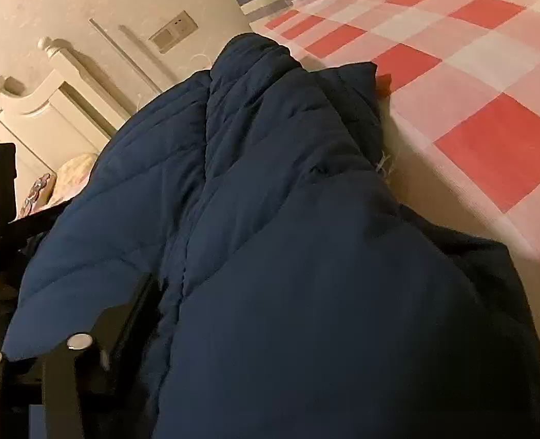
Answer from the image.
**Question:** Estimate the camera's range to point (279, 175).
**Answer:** Somewhere near 10.7 centimeters.

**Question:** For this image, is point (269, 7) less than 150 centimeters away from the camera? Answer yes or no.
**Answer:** yes

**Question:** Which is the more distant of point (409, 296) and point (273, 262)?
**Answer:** point (273, 262)

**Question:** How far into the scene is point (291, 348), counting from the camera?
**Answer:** 6.6 centimeters, roughly.

